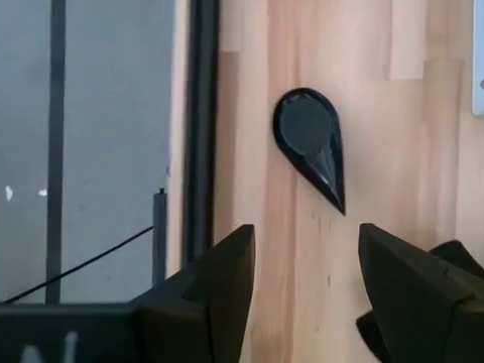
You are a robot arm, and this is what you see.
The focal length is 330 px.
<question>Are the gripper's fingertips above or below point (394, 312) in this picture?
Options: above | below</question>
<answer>above</answer>
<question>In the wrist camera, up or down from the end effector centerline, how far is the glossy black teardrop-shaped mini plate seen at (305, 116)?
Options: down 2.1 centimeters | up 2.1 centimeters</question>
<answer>up 2.1 centimeters</answer>
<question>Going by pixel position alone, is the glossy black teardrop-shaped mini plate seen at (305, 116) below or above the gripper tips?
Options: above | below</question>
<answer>above</answer>
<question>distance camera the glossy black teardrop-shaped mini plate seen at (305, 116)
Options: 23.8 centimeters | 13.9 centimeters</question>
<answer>23.8 centimeters</answer>
